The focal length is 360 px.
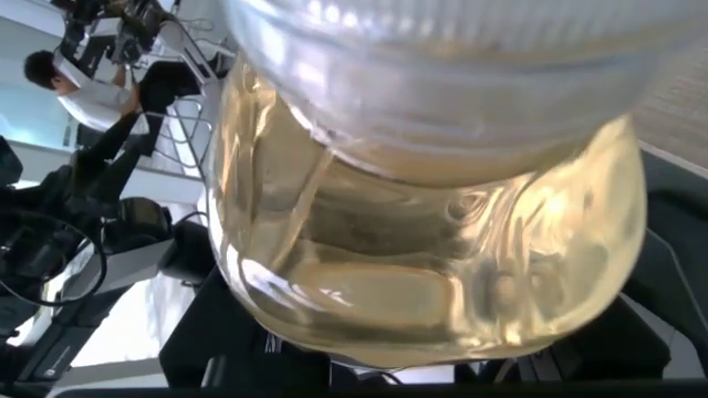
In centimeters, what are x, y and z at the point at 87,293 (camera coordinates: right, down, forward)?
(-32.2, 11.7, 43.4)

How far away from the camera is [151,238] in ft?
1.521

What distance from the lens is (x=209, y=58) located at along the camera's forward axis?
8.220 ft

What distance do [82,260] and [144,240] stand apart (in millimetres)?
69

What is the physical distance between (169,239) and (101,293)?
103mm

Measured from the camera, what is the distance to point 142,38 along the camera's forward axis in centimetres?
161.6

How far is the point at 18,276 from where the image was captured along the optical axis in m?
0.409

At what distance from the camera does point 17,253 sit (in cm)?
40.4

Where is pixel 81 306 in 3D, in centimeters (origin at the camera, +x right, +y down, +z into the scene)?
(-35.2, 14.2, 46.2)

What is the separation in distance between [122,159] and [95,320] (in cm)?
21.7

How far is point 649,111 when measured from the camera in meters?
0.266

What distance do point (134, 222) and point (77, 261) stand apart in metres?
0.074

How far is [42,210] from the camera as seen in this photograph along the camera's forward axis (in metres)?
0.402

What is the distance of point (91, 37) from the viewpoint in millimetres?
1423

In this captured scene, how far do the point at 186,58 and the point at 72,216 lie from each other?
189.8 cm

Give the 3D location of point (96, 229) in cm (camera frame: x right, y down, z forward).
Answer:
(-30.7, 3.9, 42.9)

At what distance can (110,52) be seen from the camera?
1575 millimetres

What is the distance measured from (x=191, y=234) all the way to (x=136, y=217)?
7.2cm
